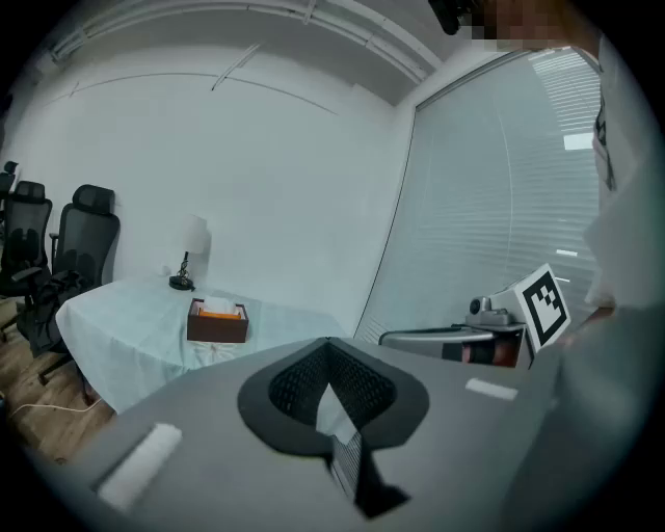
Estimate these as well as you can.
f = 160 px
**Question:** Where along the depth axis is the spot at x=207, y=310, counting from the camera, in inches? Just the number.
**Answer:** 17.1

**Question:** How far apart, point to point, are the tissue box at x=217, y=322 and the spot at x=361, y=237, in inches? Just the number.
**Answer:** 37.1

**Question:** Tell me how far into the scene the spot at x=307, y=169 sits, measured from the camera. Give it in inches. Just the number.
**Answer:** 34.7

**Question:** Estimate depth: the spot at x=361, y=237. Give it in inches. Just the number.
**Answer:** 42.2

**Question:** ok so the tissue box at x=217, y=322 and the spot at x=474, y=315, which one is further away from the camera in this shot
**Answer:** tissue box at x=217, y=322

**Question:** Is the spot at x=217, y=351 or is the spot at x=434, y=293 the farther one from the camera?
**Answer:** spot at x=434, y=293

